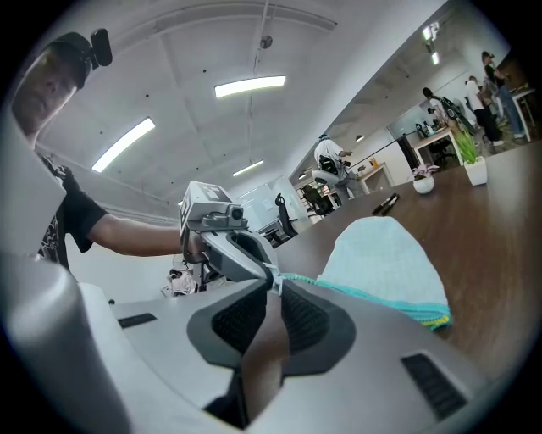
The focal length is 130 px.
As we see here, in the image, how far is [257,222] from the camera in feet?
17.53

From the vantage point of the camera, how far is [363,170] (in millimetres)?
1858

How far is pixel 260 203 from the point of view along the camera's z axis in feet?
18.16

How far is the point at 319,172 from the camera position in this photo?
1.65 metres

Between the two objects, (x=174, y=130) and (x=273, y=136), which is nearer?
(x=174, y=130)

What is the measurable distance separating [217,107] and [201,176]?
110.98 inches

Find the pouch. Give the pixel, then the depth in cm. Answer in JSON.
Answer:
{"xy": [381, 254], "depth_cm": 16.1}

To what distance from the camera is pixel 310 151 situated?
383.1cm

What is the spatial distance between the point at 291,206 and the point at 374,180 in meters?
4.43

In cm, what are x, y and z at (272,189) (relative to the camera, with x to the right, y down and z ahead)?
(-12.1, -131.1, 583.0)

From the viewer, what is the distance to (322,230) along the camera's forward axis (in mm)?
536

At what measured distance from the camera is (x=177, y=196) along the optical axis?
15.277 ft

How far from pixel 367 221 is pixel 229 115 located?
12.820 ft

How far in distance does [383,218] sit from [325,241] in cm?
23.0

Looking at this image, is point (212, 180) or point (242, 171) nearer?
point (242, 171)

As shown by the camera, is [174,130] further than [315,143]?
No

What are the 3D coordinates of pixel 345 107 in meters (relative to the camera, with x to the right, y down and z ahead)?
(1.459, -2.300, 1.963)

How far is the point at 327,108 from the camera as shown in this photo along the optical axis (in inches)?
91.50
